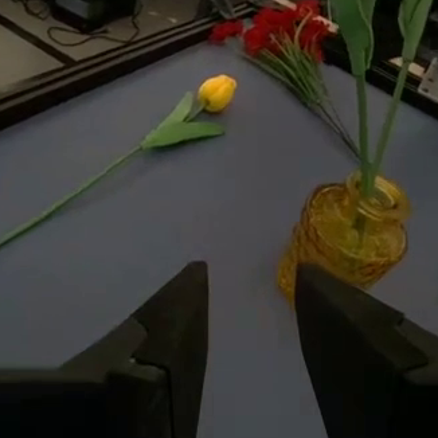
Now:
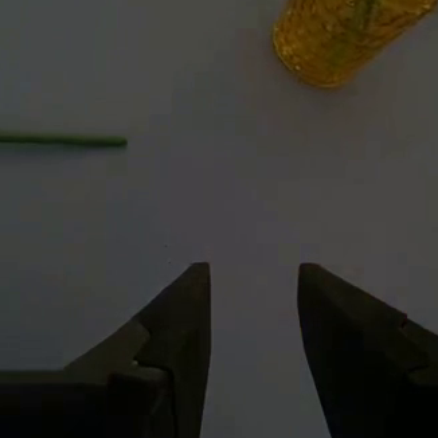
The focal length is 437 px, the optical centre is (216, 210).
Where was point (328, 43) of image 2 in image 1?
hidden
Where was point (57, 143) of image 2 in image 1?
hidden
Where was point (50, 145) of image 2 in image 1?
hidden
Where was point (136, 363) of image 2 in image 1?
on the gripper
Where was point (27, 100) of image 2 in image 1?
hidden
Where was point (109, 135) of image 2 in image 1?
hidden
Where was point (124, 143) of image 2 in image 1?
hidden
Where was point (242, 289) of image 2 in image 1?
out of view
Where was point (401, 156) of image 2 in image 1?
hidden
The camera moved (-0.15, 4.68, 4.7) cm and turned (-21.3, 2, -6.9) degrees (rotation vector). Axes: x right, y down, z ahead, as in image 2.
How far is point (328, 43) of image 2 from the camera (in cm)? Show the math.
Same point in image 1: hidden, so can't triangulate
Depth ≈ 25.5 cm
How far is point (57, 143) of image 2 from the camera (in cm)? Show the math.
Same point in image 1: hidden, so can't triangulate
Depth ≈ 21.2 cm
